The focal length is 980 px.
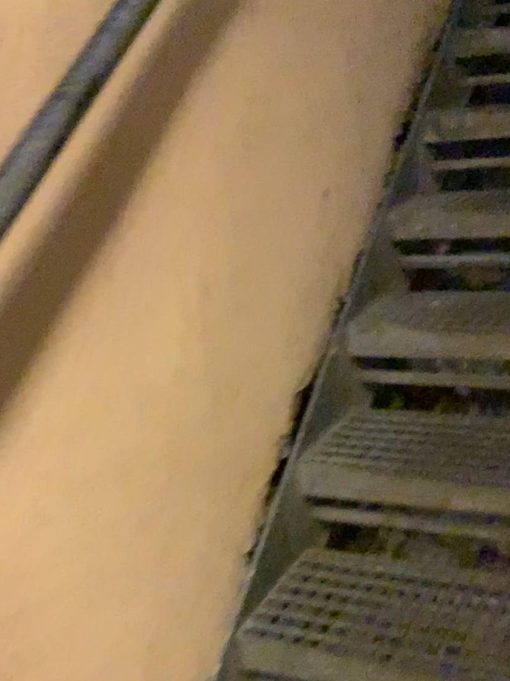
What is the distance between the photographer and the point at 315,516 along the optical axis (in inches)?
65.2

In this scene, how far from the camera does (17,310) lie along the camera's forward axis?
1104 mm

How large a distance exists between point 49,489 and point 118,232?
1.16 feet

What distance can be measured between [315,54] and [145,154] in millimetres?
688

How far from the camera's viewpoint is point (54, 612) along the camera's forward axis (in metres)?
1.15

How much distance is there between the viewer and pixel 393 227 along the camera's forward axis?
2.10 m

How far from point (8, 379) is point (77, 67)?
0.36 metres

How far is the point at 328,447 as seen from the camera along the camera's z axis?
1717 mm

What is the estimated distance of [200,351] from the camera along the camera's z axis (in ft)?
4.92

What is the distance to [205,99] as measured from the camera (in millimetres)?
1516

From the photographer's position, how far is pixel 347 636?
1479mm

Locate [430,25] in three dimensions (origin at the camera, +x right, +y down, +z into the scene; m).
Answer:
(0.46, -0.82, 2.64)

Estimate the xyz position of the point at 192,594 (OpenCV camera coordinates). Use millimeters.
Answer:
(-98, 392, 1486)

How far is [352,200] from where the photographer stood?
6.89 ft

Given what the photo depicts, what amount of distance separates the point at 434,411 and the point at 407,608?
1.47ft

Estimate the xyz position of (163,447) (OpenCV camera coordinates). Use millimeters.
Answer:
(-130, 154, 1399)
